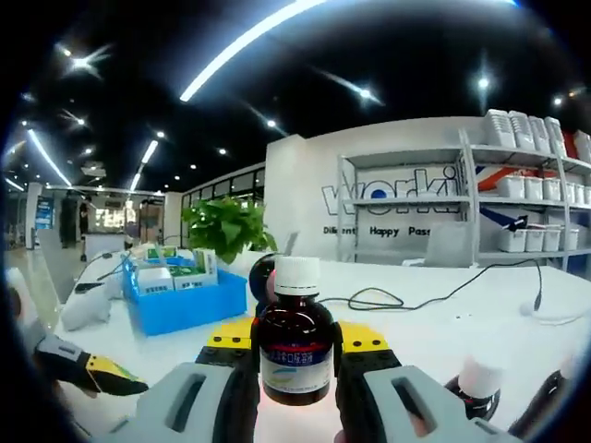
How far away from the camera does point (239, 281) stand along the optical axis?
1.185 ft

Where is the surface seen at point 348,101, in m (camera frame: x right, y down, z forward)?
(0.657, -1.828, 2.363)

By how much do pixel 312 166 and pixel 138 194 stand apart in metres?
5.844

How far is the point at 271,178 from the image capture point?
3.458 meters

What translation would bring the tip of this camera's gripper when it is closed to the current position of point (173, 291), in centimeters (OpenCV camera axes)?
(-22.1, 4.7, 12.5)

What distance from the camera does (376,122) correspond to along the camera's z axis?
2.533m

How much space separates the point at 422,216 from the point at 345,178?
1.181 meters

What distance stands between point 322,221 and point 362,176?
90.2cm

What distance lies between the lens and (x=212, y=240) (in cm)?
57.5

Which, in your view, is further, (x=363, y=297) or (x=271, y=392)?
(x=363, y=297)

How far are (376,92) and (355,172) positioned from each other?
1.207 m

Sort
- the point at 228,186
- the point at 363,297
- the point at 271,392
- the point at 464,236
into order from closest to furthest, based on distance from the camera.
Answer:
1. the point at 271,392
2. the point at 363,297
3. the point at 464,236
4. the point at 228,186

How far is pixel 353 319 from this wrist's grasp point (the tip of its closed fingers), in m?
0.267

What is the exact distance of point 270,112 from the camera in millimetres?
2744

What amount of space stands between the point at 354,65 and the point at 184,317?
8.409ft

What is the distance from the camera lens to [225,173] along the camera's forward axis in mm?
5200

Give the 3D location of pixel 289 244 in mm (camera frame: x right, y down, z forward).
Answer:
(-154, 183, 2184)

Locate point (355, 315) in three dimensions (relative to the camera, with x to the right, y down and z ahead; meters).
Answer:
(0.109, 0.180, 0.365)

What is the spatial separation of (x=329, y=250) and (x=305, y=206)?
0.823m

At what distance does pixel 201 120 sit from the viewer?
275.1 cm

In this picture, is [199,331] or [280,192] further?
[280,192]

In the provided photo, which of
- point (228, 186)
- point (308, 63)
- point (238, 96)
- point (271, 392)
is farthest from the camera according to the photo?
point (228, 186)

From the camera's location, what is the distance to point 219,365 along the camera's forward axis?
57 millimetres

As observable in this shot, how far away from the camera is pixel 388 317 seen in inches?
13.26

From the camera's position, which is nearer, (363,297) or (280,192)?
(363,297)

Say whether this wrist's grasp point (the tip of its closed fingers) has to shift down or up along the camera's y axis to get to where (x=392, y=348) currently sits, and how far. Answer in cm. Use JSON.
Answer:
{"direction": "down", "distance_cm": 12.5}

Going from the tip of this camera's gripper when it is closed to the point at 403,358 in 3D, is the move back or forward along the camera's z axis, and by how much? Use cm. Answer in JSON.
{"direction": "forward", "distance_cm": 7.1}
